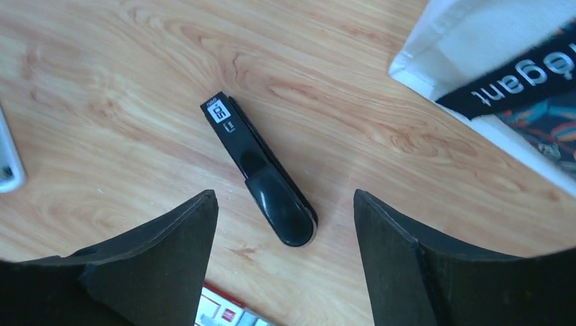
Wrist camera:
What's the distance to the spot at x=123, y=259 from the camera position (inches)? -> 2.6
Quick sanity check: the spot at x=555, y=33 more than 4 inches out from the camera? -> Yes.
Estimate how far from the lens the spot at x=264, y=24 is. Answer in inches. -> 11.2
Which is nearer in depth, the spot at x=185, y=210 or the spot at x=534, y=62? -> spot at x=185, y=210
